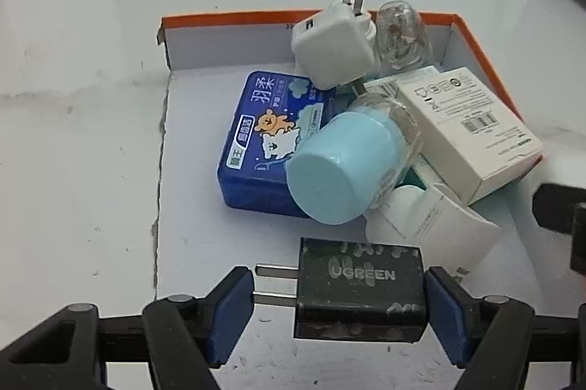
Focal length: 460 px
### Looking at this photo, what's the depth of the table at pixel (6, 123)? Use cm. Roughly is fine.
about 28 cm

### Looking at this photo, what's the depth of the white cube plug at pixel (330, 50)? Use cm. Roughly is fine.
about 26 cm

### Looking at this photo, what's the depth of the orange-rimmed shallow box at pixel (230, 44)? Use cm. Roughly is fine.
about 32 cm

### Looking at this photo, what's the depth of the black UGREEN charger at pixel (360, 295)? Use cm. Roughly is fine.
about 14 cm

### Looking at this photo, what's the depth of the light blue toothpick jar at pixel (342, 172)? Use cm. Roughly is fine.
about 20 cm

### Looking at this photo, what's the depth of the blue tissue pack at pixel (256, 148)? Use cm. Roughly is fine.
about 25 cm

